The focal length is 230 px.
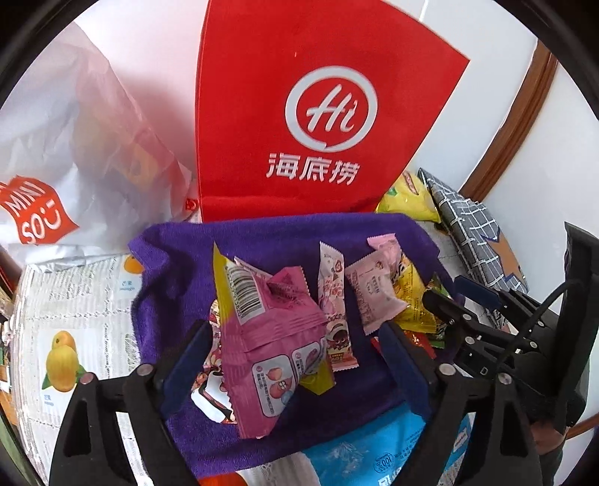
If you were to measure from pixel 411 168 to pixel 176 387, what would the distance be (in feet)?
1.716

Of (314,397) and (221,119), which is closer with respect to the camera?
(221,119)

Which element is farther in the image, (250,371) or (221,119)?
(221,119)

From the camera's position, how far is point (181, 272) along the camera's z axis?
0.196 meters

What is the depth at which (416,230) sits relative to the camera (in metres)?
0.300

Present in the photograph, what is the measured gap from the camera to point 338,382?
0.187 meters

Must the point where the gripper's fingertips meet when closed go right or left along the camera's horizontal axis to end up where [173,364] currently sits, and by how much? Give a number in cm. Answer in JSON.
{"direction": "left", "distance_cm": 4.6}

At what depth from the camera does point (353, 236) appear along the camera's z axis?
0.287 m

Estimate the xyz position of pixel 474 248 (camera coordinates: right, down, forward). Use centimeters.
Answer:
(30.9, -2.1, 30.8)

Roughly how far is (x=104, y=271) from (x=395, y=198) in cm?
39.9

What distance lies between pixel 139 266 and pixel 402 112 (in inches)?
12.15

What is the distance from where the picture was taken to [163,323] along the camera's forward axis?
0.518 ft

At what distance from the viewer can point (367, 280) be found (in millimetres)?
232

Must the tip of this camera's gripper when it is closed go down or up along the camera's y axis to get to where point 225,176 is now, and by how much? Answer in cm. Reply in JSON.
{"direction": "up", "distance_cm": 11.4}

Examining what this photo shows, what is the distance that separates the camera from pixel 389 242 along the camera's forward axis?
28.0 cm

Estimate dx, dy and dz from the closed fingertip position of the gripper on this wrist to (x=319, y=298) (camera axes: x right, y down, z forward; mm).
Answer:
(23, 2, 84)

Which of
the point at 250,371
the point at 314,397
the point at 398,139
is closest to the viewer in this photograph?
the point at 250,371

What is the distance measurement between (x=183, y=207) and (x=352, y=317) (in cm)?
22.9

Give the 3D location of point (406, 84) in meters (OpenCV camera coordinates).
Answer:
(0.099, -0.157, 0.142)

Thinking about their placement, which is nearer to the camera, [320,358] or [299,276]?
[320,358]

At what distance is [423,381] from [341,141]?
0.202 m

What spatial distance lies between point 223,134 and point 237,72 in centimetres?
5.5

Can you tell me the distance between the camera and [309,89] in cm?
14.4

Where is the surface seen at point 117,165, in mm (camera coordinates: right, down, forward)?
(-141, -75, 130)

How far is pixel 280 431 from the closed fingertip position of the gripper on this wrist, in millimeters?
99

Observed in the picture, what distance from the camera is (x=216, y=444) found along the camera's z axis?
114 mm

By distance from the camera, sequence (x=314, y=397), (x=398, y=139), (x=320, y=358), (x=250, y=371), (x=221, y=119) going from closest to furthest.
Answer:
(x=250, y=371), (x=320, y=358), (x=221, y=119), (x=314, y=397), (x=398, y=139)
